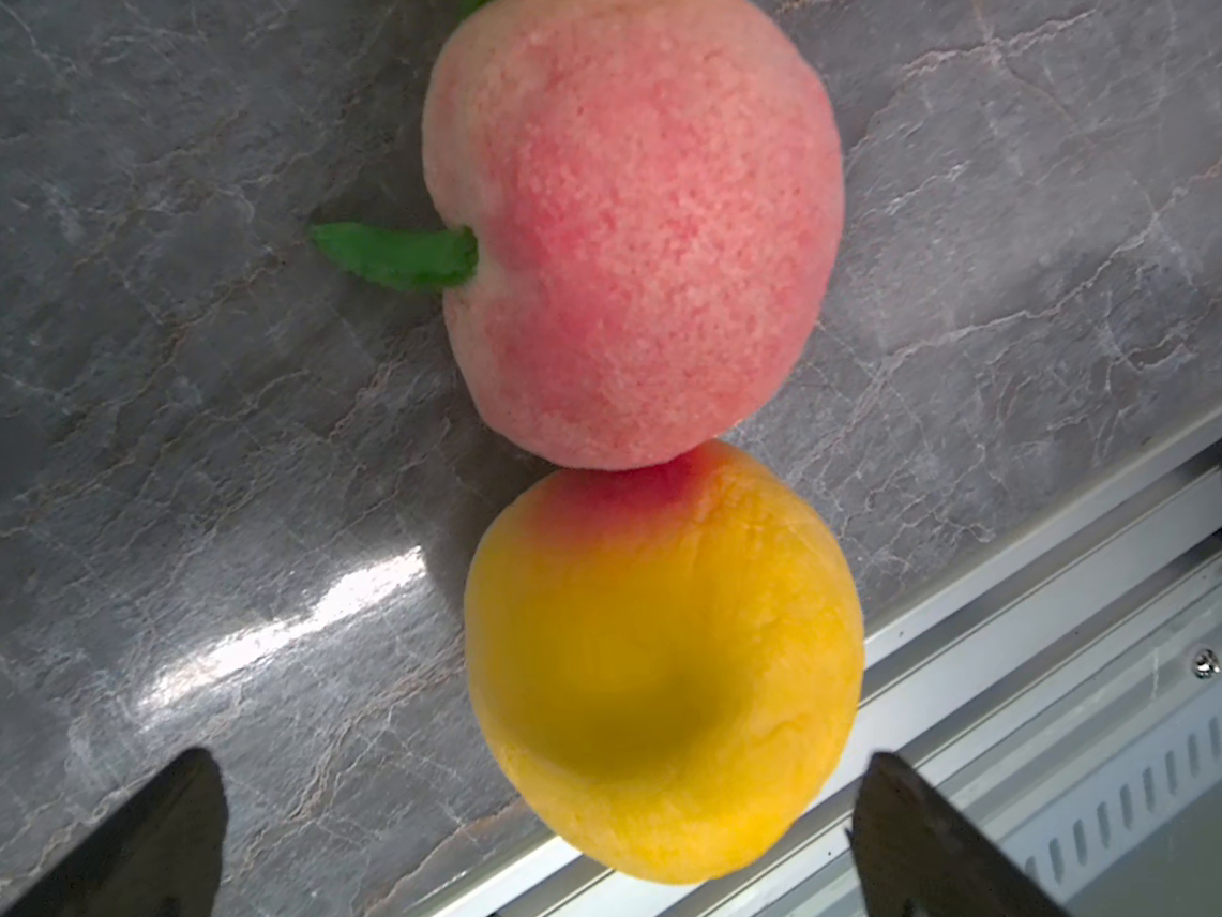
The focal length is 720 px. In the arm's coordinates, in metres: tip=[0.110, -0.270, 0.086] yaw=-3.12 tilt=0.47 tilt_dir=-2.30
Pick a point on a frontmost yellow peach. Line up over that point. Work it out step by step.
Frontmost yellow peach: at (663, 660)
Going straight down, the gripper lands at: (462, 657)
Error right in the picture ≈ 0.027 m
Error up in the picture ≈ 0.007 m
Picture right, in the arm's axes = (cos(yaw), sin(yaw)) = (cos(-3.12), sin(-3.12)) = (-1.000, -0.022)
Picture up, in the arm's axes = (-sin(yaw), cos(yaw)) = (0.022, -1.000)
Move = error right * picture right + error up * picture up = 0.027 * (-1.000, -0.022) + 0.007 * (0.022, -1.000) = (-0.027, -0.008) m
Goal = tip + move = (0.110, -0.270) + (-0.027, -0.008) = (0.083, -0.278) m
Distance to move = sqrt((-0.027)^2 + (-0.008)^2) = 0.028 m
Lined up to begin with (within 0.02 m)? 0.028 >= 0.02, so no
